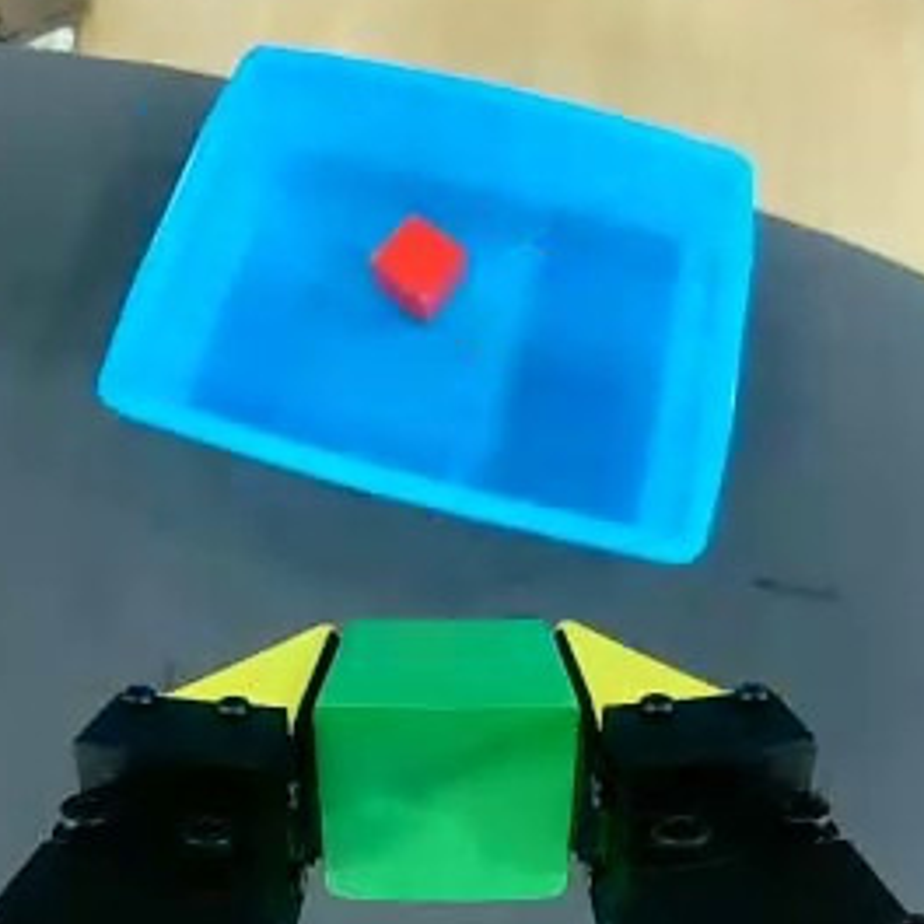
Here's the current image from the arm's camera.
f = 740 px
Prompt: What's the minimum gripper opening that fits around the red cube located at [421, 260]? I need it in mm.
Response: 37

Prompt: Distance from camera: which is greater, the red cube located at [421, 260] or the green cube located at [442, 764]?
Response: red cube

